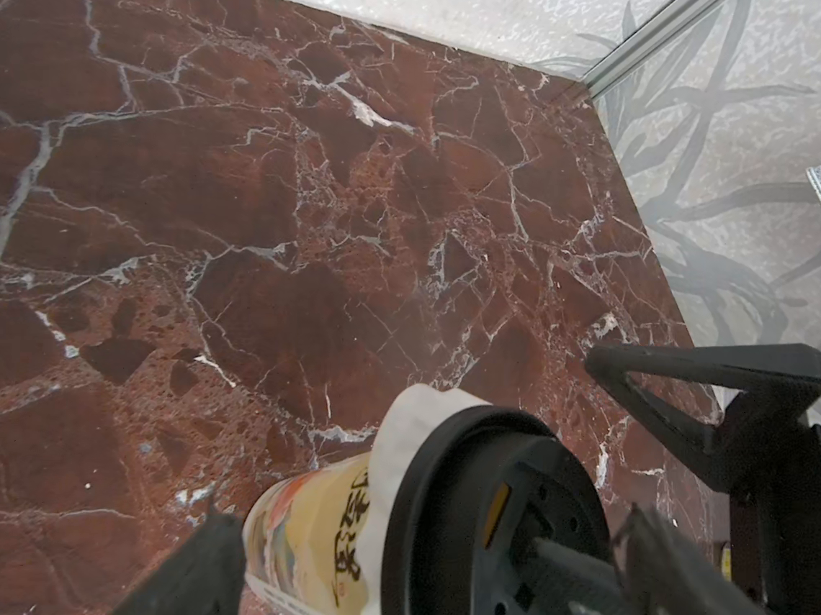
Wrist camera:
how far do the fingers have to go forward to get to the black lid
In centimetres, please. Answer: 3.4
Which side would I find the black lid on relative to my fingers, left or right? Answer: right
